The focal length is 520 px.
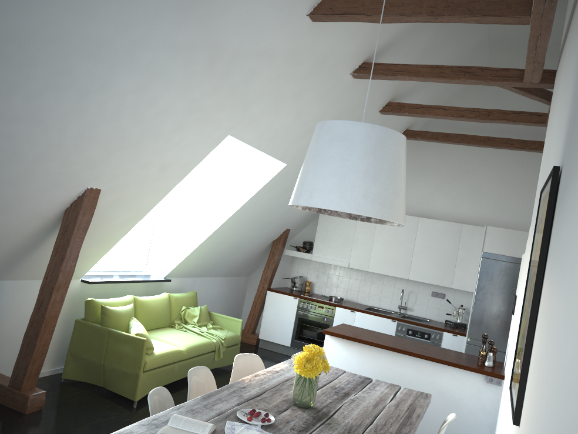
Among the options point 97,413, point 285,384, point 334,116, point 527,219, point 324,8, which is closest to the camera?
point 285,384

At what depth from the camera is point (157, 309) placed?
233 inches

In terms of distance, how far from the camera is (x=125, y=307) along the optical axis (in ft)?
17.2

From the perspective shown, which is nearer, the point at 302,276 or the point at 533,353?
the point at 533,353

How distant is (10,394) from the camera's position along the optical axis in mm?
4205

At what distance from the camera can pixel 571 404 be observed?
3.78ft

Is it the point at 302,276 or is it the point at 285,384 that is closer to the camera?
the point at 285,384

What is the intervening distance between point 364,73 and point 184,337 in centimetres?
341

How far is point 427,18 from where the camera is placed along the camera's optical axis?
376cm

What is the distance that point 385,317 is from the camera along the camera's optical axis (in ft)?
23.8

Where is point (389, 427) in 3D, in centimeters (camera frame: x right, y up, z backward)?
(59, -122, -303)

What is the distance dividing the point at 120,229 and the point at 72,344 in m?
1.21

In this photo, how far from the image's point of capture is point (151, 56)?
3433 millimetres

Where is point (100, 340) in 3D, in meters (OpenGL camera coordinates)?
(-1.78, -1.17, -4.91)

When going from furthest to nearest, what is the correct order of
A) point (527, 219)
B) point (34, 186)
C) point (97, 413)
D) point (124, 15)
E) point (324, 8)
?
point (527, 219) → point (97, 413) → point (324, 8) → point (34, 186) → point (124, 15)

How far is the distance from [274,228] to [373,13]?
4.25 m

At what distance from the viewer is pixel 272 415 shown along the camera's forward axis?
288cm

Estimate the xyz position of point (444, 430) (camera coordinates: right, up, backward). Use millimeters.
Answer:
(1012, -1386, -3394)

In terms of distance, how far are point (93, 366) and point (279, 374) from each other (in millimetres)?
2164

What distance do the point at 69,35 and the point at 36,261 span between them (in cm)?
237

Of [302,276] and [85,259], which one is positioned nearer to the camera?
[85,259]

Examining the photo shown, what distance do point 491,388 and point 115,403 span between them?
336 centimetres

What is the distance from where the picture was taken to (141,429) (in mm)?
2389
